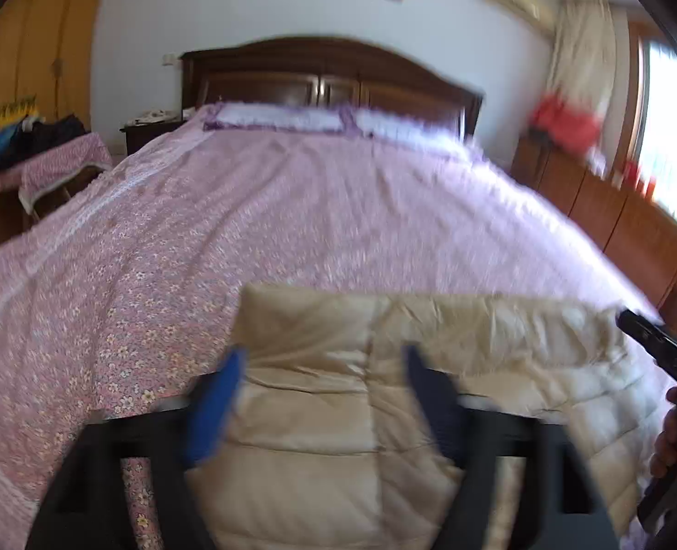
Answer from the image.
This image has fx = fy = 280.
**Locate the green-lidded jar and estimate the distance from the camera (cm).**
not found

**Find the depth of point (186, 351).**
20.0 cm

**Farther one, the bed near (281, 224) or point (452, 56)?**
point (452, 56)

